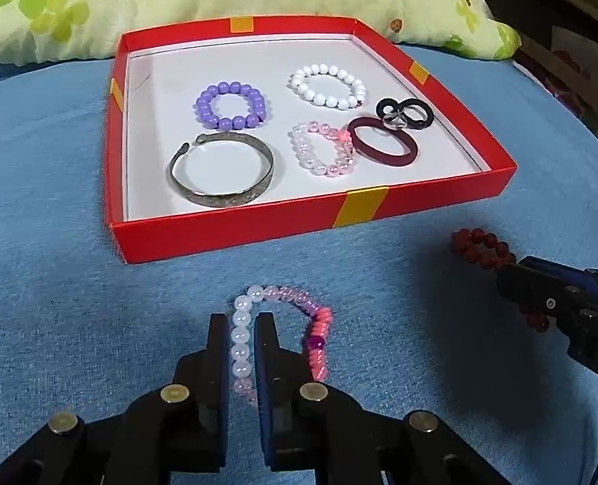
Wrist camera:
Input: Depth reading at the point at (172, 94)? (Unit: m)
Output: 0.259
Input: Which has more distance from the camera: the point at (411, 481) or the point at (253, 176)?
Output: point at (253, 176)
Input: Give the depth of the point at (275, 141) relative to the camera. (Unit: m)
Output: 0.234
